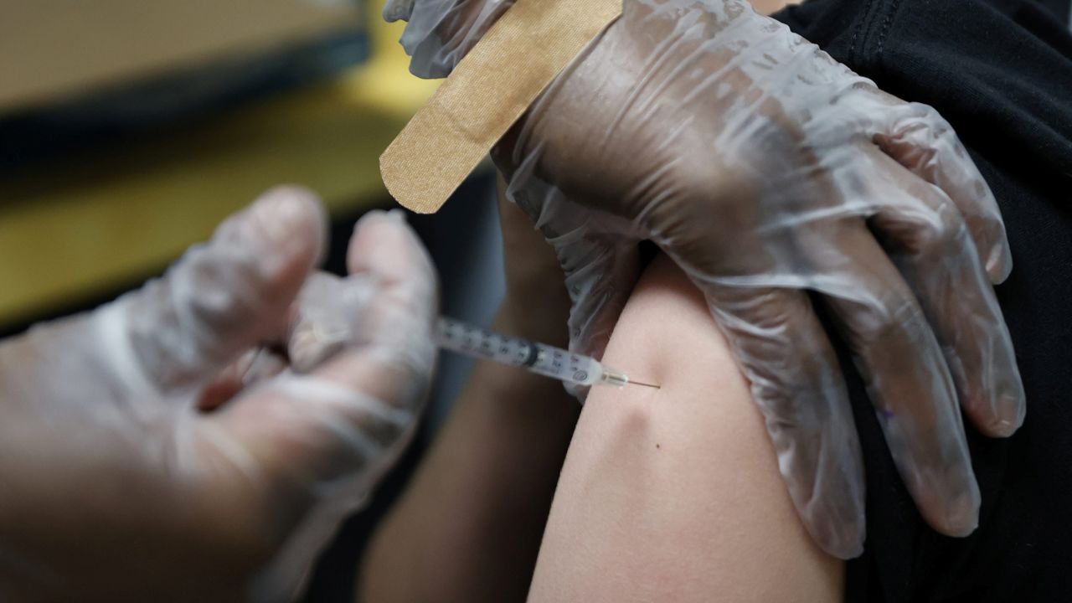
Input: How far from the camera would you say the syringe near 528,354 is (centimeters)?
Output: 35.7 cm
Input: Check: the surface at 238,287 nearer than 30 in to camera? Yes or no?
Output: yes
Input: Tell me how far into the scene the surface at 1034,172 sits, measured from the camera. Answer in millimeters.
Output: 372 mm
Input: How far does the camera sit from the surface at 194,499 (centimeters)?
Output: 28.8 cm
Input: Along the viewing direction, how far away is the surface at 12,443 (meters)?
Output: 0.276 m
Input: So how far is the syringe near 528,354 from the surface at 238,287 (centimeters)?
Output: 9.2 cm
